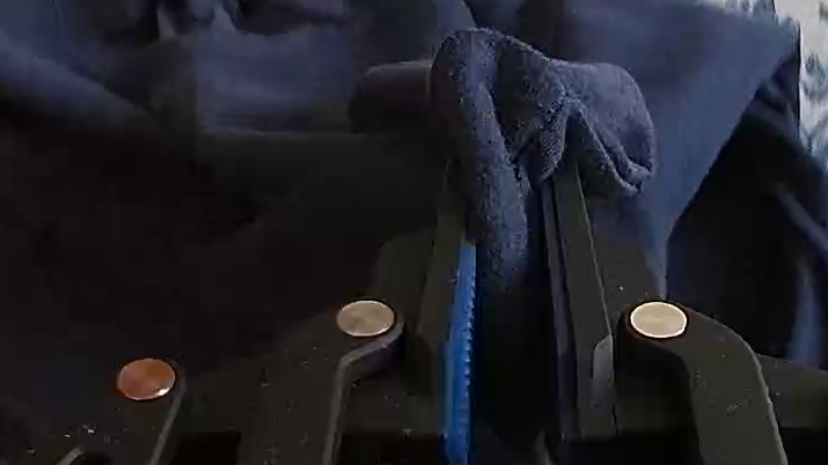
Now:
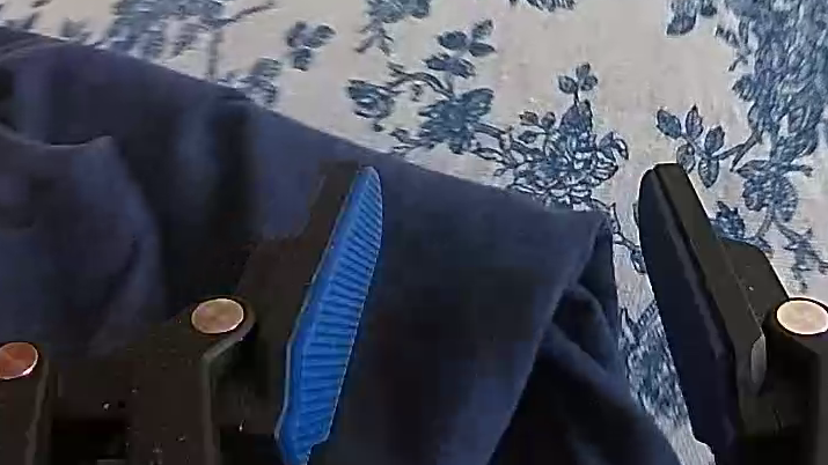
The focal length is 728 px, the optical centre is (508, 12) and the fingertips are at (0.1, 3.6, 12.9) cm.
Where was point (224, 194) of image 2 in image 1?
[531, 7]
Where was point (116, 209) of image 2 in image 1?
[447, 8]
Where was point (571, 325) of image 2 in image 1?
[769, 105]
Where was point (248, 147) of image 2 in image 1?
out of view
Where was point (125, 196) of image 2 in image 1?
[455, 0]
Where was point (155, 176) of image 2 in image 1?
out of view
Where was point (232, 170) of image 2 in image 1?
out of view
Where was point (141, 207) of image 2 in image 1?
[466, 9]
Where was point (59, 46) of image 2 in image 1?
out of view
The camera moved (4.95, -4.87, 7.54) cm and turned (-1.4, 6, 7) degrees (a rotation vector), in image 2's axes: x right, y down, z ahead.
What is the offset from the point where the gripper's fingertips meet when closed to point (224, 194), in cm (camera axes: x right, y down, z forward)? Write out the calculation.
Same point in image 1: (531, 7)
Lens distortion: too large to triangulate
Depth ~ 15.5 cm
Right of the camera ~ -6.6 cm
Down from the camera ~ 4.2 cm
From the fingertips = (right, down, depth) - fingertips = (-6.6, 4.2, 15.5) - (0.1, 3.6, 12.9) = (-6.7, 0.6, 2.6) cm
Between the fingers? no
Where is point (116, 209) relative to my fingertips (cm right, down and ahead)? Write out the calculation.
Same point in image 1: (447, 8)
Lens distortion: too large to triangulate
Depth ~ 15.1 cm
Right of the camera ~ -9.4 cm
Down from the camera ~ 4.7 cm
From the fingertips = (right, down, depth) - fingertips = (-9.4, 4.7, 15.1) - (0.1, 3.6, 12.9) = (-9.5, 1.1, 2.2) cm
Between the fingers? no
